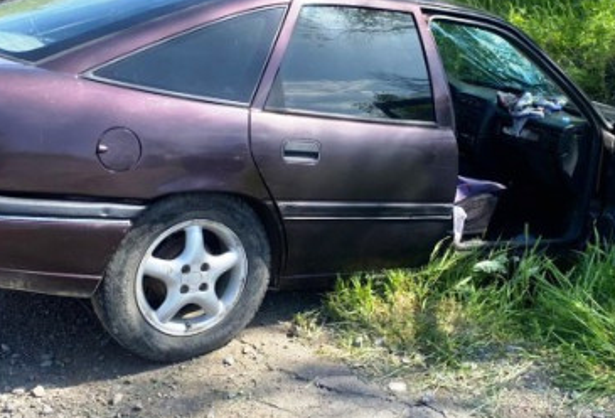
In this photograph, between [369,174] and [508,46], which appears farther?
[508,46]

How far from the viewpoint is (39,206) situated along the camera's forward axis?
3.34 meters

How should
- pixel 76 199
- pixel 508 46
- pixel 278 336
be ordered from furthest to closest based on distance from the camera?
pixel 508 46, pixel 278 336, pixel 76 199

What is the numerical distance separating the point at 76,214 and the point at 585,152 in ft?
8.45

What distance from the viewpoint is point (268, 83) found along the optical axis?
3.75 m

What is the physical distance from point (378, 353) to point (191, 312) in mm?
807

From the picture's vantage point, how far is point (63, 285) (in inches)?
136

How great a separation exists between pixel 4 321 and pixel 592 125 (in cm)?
290

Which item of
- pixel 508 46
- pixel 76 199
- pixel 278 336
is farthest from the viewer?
pixel 508 46

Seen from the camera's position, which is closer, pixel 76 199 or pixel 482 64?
pixel 76 199

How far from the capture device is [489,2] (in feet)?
26.6

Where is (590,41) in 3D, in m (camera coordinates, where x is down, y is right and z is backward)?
(-1.22, 2.06, -6.82)

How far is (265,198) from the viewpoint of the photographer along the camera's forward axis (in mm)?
3741

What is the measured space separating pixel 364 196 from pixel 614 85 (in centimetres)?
342

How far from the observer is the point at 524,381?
3.90m

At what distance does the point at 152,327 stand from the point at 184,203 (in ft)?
1.64

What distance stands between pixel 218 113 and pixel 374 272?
113 centimetres

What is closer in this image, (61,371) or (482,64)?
(61,371)

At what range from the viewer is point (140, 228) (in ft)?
11.5

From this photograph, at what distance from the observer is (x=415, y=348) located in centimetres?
406

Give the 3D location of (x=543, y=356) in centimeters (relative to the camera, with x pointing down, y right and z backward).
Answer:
(63, 101, -409)

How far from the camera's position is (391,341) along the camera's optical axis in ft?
13.4

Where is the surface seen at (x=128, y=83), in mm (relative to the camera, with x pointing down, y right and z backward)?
(-466, -663, -3487)
